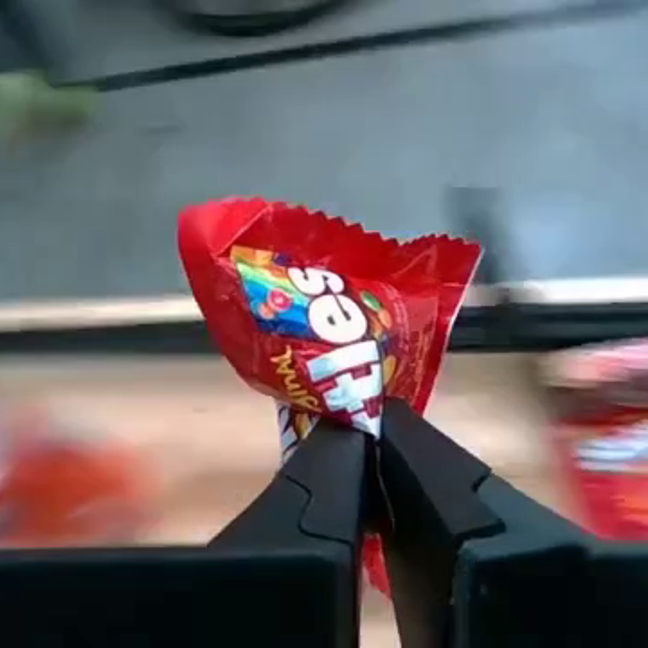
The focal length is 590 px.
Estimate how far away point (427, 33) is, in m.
1.622
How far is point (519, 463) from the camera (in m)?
0.295
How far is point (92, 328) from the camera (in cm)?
38.3
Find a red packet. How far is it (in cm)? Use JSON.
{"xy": [330, 299], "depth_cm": 10.2}
